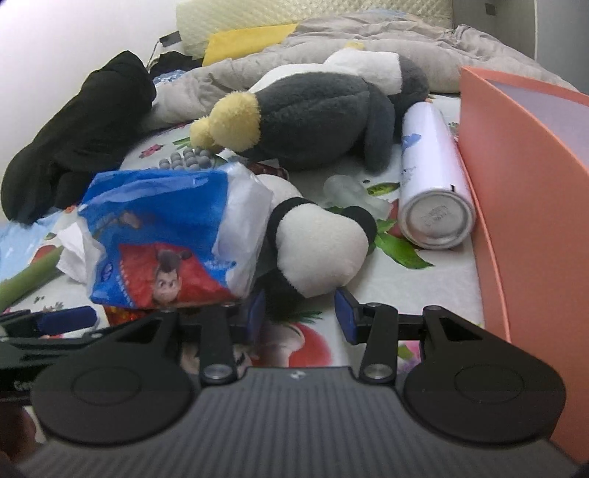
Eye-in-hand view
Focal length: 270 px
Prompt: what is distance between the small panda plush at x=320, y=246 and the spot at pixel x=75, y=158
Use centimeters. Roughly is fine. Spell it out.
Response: Forty-eight centimetres

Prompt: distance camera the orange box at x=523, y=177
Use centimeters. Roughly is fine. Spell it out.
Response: Ten centimetres

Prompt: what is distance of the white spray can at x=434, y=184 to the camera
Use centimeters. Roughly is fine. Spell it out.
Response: Seventeen centimetres

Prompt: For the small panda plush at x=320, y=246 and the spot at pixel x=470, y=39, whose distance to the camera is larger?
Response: The spot at pixel x=470, y=39

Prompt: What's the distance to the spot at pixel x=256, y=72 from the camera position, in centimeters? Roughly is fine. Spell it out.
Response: Forty-seven centimetres

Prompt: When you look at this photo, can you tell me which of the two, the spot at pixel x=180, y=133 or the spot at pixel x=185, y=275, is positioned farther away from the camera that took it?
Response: The spot at pixel x=180, y=133

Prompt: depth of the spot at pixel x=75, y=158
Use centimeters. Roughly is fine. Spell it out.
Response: Thirty-six centimetres

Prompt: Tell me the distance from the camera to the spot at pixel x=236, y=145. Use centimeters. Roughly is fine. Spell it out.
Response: Twenty-one centimetres

